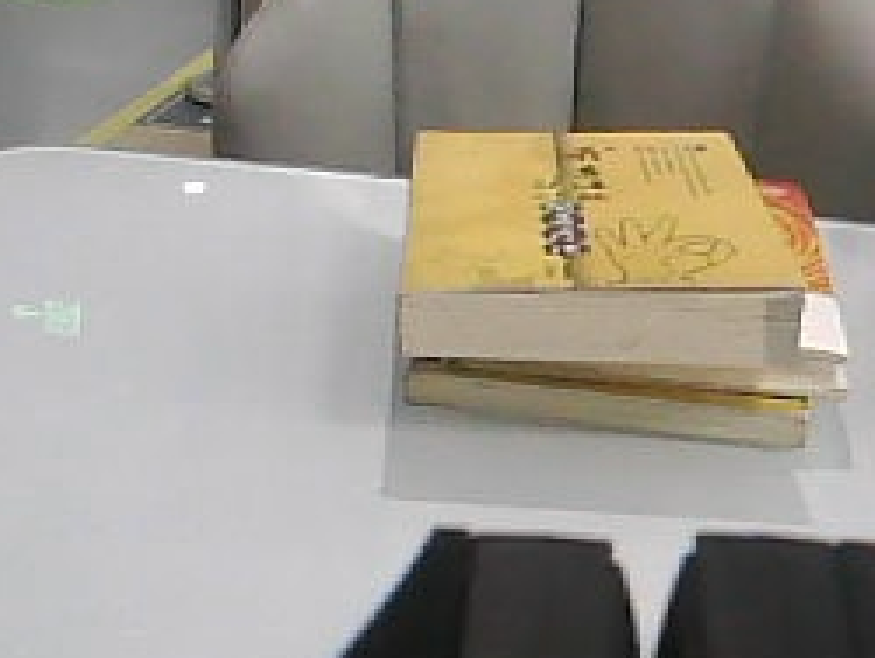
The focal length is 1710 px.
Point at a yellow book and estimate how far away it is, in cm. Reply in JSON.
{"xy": [561, 243], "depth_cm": 63.8}
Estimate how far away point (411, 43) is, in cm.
113.0
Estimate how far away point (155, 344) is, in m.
0.676
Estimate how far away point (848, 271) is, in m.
0.831
